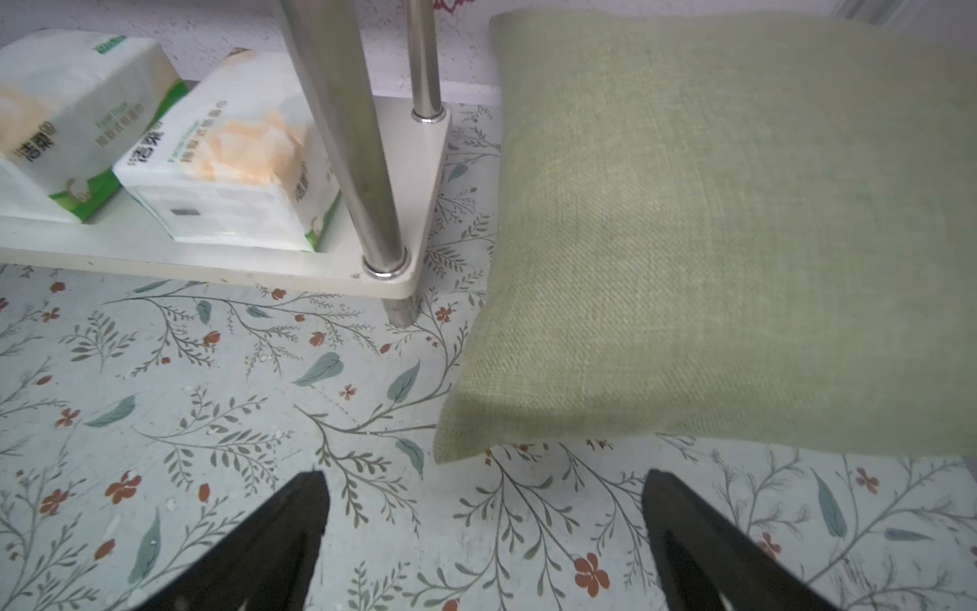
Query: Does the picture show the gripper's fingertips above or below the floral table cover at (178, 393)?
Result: Below.
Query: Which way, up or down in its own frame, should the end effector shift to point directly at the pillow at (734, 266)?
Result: Up.
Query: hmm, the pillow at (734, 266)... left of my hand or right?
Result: Right.
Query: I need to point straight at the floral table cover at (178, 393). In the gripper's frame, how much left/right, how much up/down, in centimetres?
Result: Left 21.4 cm, then down 7.3 cm.
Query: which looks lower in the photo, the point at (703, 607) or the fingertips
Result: The point at (703, 607).
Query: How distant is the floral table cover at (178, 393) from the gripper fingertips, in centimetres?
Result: Approximately 25.7 cm.
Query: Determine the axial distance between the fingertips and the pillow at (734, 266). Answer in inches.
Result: Approximately 3.1 in.
